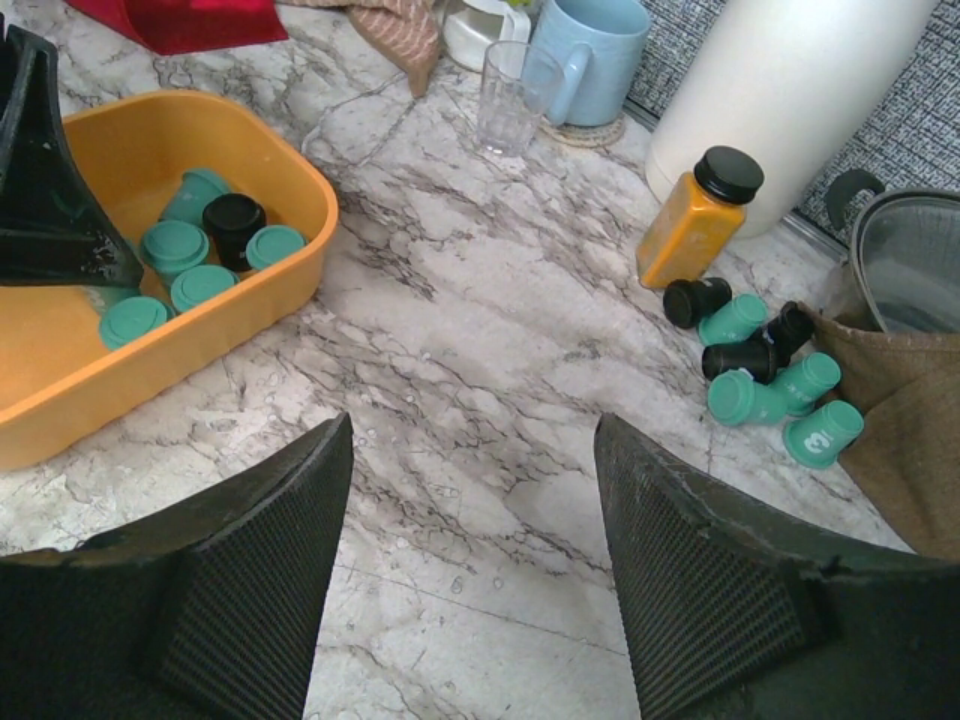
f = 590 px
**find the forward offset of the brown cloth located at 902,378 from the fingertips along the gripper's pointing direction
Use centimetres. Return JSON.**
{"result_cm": 13.6}

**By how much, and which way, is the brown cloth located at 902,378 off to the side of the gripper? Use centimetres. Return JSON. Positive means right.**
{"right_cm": 25.7}

